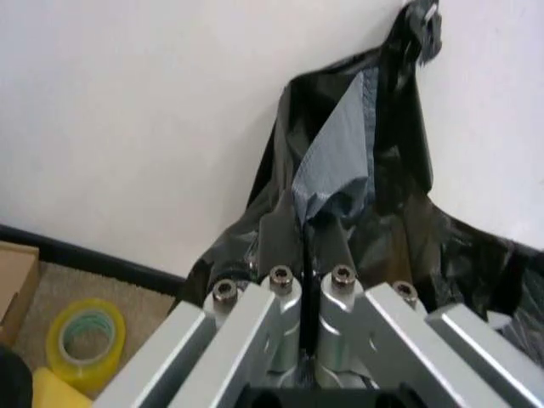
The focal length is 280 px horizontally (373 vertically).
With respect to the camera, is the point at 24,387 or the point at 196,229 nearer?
the point at 24,387

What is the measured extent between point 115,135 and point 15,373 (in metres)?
0.291

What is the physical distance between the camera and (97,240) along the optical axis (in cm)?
57.0

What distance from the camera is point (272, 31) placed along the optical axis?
42.0cm

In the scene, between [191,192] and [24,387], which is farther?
[191,192]

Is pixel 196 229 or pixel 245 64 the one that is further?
pixel 196 229

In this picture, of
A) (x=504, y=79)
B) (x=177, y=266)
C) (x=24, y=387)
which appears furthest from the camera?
(x=177, y=266)

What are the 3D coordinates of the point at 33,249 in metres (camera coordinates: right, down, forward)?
(-0.464, 0.062, 0.530)

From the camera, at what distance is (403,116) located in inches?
17.90

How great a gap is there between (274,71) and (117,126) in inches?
10.86

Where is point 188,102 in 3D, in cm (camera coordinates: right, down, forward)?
(-13.9, -13.1, 45.8)

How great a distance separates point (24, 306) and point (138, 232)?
21.4 centimetres

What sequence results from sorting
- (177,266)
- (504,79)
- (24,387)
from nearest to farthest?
(24,387) < (504,79) < (177,266)

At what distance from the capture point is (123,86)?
0.437 m

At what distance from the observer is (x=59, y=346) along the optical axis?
18.37 inches

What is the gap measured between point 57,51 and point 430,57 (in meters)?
0.564

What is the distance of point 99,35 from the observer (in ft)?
1.314

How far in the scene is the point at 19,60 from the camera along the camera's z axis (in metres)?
0.407

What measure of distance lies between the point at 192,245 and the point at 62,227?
257 millimetres

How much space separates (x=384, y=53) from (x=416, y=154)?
14.1 cm

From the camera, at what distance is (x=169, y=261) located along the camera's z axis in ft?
2.014

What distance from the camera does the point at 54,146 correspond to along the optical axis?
47.1cm

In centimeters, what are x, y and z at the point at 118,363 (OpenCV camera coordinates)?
(-29.1, 22.3, 51.9)
